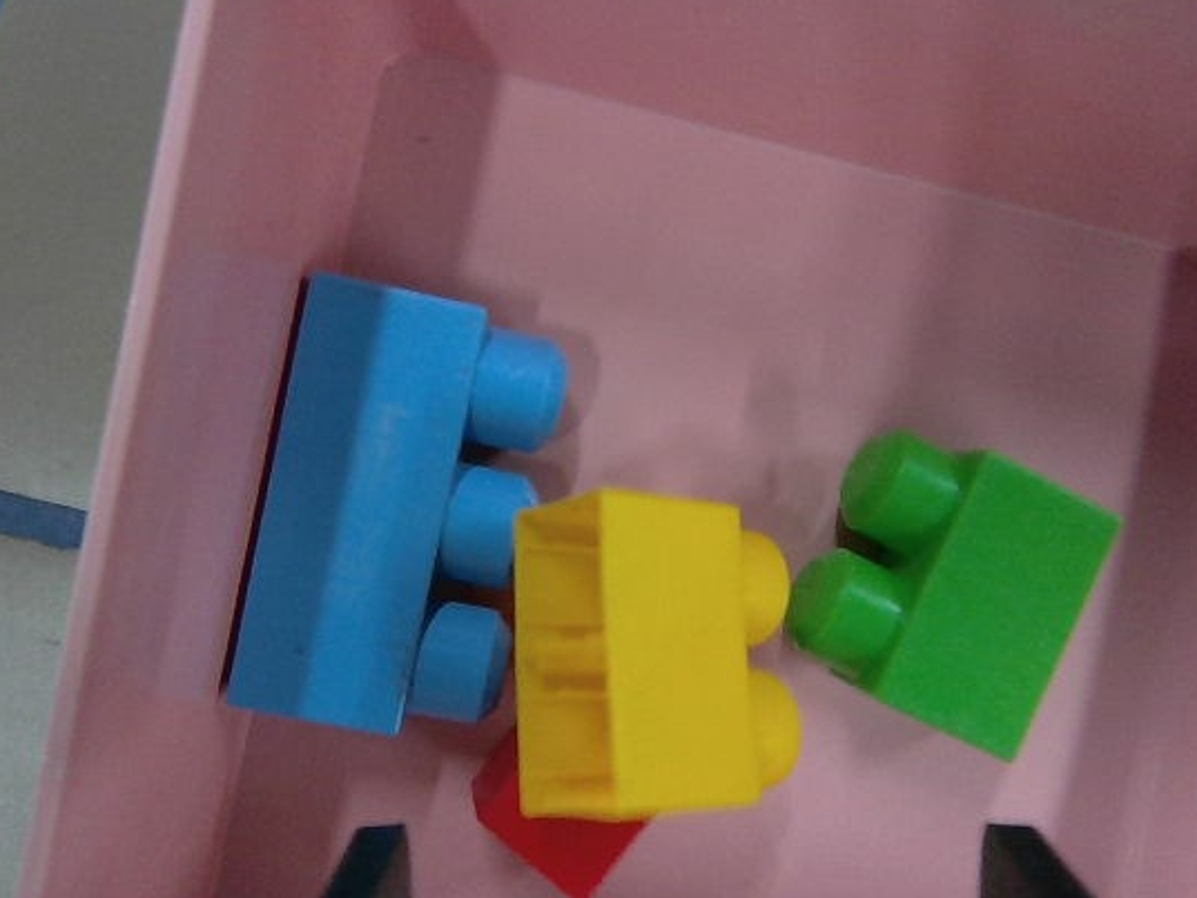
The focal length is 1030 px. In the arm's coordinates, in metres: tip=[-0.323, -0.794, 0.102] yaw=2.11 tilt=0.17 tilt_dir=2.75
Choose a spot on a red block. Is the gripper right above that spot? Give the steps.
Red block: at (565, 841)
Spot straight below the gripper: (684, 809)
Error right in the picture ≈ -0.017 m
Error up in the picture ≈ -0.025 m
Picture right, in the arm's axes = (cos(yaw), sin(yaw)) = (cos(2.11), sin(2.11)) = (-0.513, 0.858)
Picture up, in the arm's axes = (-sin(yaw), cos(yaw)) = (-0.858, -0.513)
Move = error right × picture right + error up × picture up = -0.017 × (-0.513, 0.858) + (-0.025) × (-0.858, -0.513) = (0.030, -0.002) m
Target = tip + move = (-0.323, -0.794) + (0.030, -0.002) = (-0.293, -0.796) m
Distance to move = √(0.030² + (-0.002)²) = 0.030 m
Lined up (within 0.02 m)? 0.030 ≥ 0.02, so no
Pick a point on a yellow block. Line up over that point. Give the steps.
Yellow block: at (643, 651)
Spot straight below the gripper: (684, 809)
Error right in the picture ≈ -0.006 m
Error up in the picture ≈ 0.027 m
Picture right, in the arm's axes = (cos(yaw), sin(yaw)) = (cos(2.11), sin(2.11)) = (-0.513, 0.858)
Picture up, in the arm's axes = (-sin(yaw), cos(yaw)) = (-0.858, -0.513)
Move = error right × picture right + error up × picture up = -0.006 × (-0.513, 0.858) + 0.027 × (-0.858, -0.513) = (-0.020, -0.019) m
Target = tip + move = (-0.323, -0.794) + (-0.020, -0.019) = (-0.343, -0.813) m
Distance to move = √((-0.020)² + (-0.019)²) = 0.028 m
Lined up already (within 0.02 m)? 0.028 ≥ 0.02, so no
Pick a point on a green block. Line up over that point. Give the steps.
Green block: at (977, 593)
Spot straight below the gripper: (684, 809)
Error right in the picture ≈ 0.079 m
Error up in the picture ≈ 0.029 m
Picture right, in the arm's axes = (cos(yaw), sin(yaw)) = (cos(2.11), sin(2.11)) = (-0.513, 0.858)
Picture up, in the arm's axes = (-sin(yaw), cos(yaw)) = (-0.858, -0.513)
Move = error right × picture right + error up × picture up = 0.079 × (-0.513, 0.858) + 0.029 × (-0.858, -0.513) = (-0.065, 0.053) m
Target = tip + move = (-0.323, -0.794) + (-0.065, 0.053) = (-0.388, -0.741) m
Distance to move = √((-0.065)² + 0.053²) = 0.084 m
Lined up already (within 0.02 m)? 0.084 ≥ 0.02, so no
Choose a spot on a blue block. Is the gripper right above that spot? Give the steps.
Blue block: at (377, 526)
Spot straight below the gripper: (684, 809)
Error right in the picture ≈ -0.056 m
Error up in the picture ≈ 0.048 m
Picture right, in the arm's axes = (cos(yaw), sin(yaw)) = (cos(2.11), sin(2.11)) = (-0.513, 0.858)
Picture up, in the arm's axes = (-sin(yaw), cos(yaw)) = (-0.858, -0.513)
Move = error right × picture right + error up × picture up = -0.056 × (-0.513, 0.858) + 0.048 × (-0.858, -0.513) = (-0.012, -0.073) m
Target = tip + move = (-0.323, -0.794) + (-0.012, -0.073) = (-0.335, -0.867) m
Distance to move = √((-0.012)² + (-0.073)²) = 0.074 m
Lined up (within 0.02 m)? 0.074 ≥ 0.02, so no
